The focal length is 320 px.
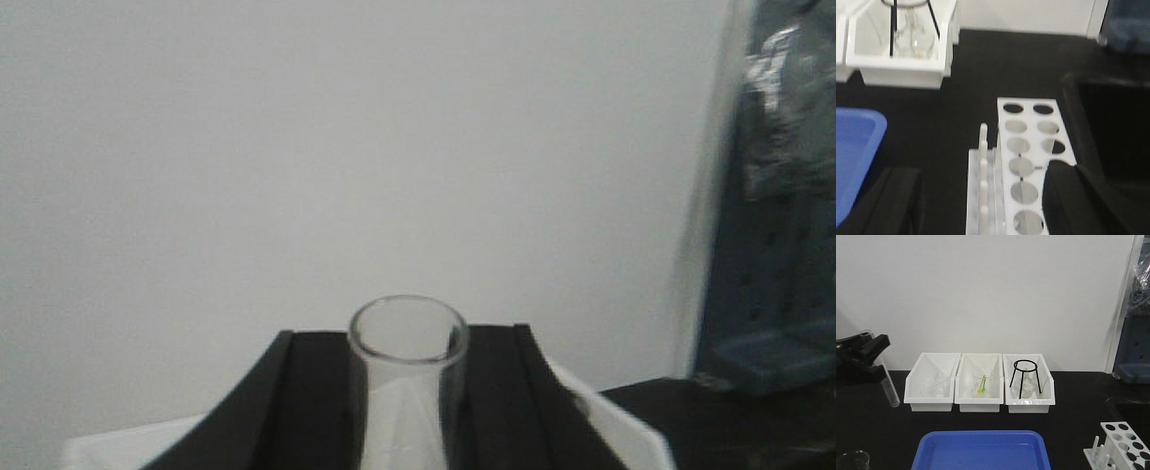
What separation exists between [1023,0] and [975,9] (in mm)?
111

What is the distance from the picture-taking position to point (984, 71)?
0.606 meters

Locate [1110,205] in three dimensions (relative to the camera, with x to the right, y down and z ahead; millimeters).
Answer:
(30, 23, 87)

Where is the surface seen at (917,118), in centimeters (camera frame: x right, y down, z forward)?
(-11.5, 0.2, 49.0)

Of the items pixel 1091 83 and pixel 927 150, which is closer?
pixel 927 150

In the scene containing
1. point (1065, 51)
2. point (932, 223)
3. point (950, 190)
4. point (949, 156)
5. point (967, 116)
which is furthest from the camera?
point (1065, 51)

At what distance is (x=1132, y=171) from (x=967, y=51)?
440 millimetres

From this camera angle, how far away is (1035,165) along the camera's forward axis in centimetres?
30.0

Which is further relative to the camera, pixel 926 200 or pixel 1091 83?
pixel 1091 83

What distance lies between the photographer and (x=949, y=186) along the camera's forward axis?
39.6 centimetres

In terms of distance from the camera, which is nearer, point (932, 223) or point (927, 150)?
point (932, 223)

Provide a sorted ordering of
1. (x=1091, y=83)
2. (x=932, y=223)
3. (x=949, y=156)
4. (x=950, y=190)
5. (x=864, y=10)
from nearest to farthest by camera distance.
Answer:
1. (x=932, y=223)
2. (x=950, y=190)
3. (x=949, y=156)
4. (x=864, y=10)
5. (x=1091, y=83)

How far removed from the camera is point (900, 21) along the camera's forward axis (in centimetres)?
56.0

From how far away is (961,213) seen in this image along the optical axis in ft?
1.209

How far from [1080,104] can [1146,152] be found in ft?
0.831

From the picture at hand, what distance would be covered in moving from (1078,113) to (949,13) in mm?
269

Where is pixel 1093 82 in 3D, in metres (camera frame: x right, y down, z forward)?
(0.183, -0.064, 0.597)

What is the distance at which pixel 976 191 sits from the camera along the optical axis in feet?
1.255

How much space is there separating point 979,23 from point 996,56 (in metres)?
0.146

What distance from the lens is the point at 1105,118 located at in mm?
640

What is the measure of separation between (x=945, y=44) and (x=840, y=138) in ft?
0.674

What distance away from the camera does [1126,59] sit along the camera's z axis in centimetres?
66.5

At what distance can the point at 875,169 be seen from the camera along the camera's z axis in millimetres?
409
